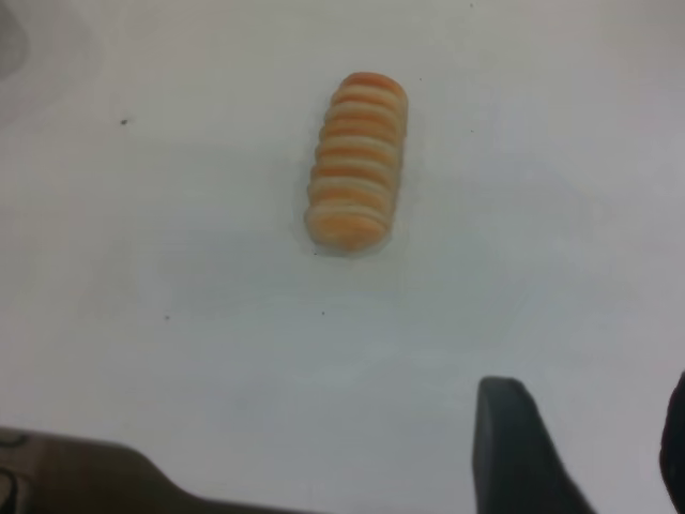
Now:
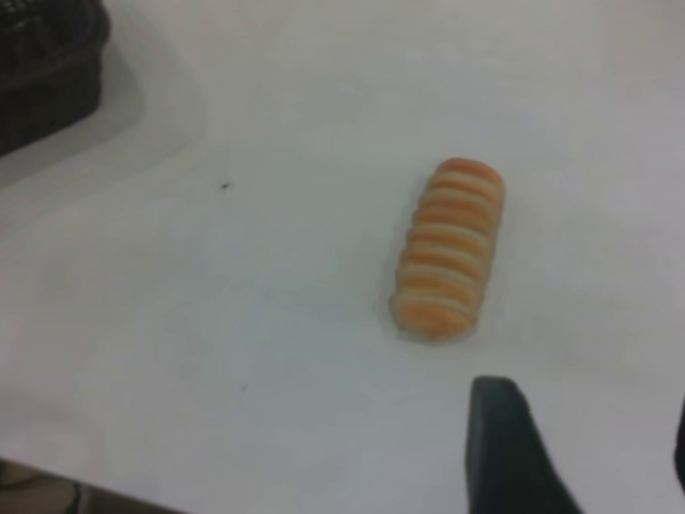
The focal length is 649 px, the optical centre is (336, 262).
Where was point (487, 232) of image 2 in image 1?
[394, 142]
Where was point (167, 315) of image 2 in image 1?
[76, 254]
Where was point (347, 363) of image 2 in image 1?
[268, 282]
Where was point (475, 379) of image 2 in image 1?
[394, 283]
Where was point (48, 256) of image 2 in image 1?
out of view
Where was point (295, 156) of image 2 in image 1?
[196, 85]
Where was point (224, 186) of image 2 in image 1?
[124, 123]
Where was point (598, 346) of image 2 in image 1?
[507, 242]
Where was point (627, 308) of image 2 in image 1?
[531, 205]
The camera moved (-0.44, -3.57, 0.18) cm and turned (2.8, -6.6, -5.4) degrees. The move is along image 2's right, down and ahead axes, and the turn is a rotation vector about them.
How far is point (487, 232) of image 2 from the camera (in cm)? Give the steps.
In image 1: (394, 142)
Lens distortion: small
Without the rotation = (394, 142) rotated by (-2.8, 6.6, 5.4) degrees = (479, 182)
Parallax in y = 182 - 232 = -50 px
Pixels from centre = 182 - 262 = -80 px
Depth = (focal length * move down - pixels from centre * move ahead) / parallax = (649 * (-3.57) - (-80) * 0.18) / (-50) = (-2316.93 - (-14.4)) / (-50) = -2302.53 / (-50) = 46.1 cm
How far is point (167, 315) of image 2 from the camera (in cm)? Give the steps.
In image 1: (76, 254)
Lens distortion: small
Without the rotation = (76, 254) rotated by (-2.8, 6.6, 5.4) degrees = (160, 265)
Parallax in y = 265 - 315 = -50 px
Pixels from centre = 265 - 262 = 3 px
Depth = (focal length * move down - pixels from centre * move ahead) / parallax = (649 * (-3.57) - 3 * 0.18) / (-50) = (-2316.93 - 0.54) / (-50) = -2317.47 / (-50) = 46.3 cm
